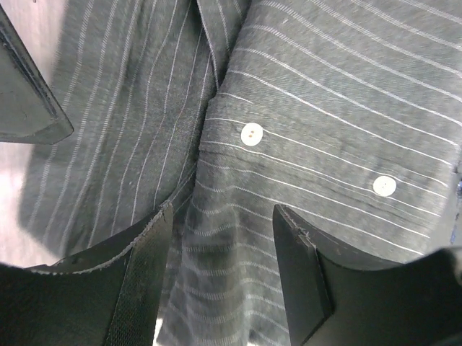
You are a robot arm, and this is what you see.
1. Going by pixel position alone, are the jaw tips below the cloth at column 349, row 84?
Yes.
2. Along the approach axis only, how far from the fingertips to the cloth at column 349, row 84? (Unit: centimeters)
5.4 centimeters.
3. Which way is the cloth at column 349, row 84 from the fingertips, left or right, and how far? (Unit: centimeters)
Maybe 6.8 centimeters to the right.
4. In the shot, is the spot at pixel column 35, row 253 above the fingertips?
No.
